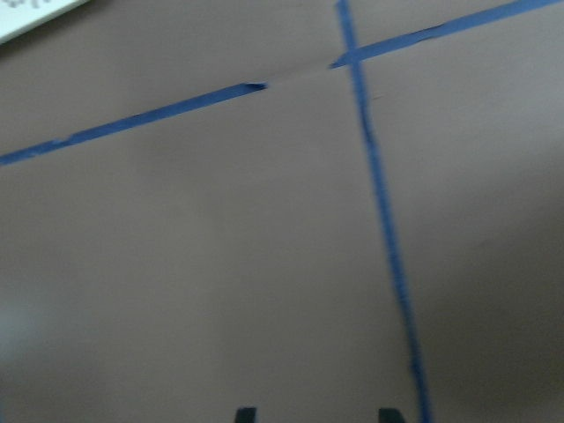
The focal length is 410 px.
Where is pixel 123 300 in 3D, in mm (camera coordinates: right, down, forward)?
(-144, 81, 368)

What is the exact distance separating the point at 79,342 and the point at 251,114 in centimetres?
26.1

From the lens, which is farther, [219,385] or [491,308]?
[219,385]

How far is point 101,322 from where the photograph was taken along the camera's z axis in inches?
14.64

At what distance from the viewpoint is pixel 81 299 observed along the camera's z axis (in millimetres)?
374

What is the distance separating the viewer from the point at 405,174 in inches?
12.87

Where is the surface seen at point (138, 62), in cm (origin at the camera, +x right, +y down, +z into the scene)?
(-12.6, -12.9, 35.5)

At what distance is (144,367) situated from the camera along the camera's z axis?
1.206 feet

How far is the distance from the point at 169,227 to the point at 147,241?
0.080 ft

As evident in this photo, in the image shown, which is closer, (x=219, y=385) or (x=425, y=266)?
(x=425, y=266)

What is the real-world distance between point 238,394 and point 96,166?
0.781ft

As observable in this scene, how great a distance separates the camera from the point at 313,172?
0.338 m

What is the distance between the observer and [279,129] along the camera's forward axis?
34.0cm

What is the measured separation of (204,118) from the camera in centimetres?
34.9

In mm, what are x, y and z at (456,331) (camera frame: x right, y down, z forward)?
(139, 98, 327)

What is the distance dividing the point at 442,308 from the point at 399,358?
54 mm

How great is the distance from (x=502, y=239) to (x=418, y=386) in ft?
0.449

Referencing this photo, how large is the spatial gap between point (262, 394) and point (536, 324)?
230 mm

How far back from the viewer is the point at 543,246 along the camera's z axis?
0.315 m

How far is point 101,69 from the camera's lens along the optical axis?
36.0cm
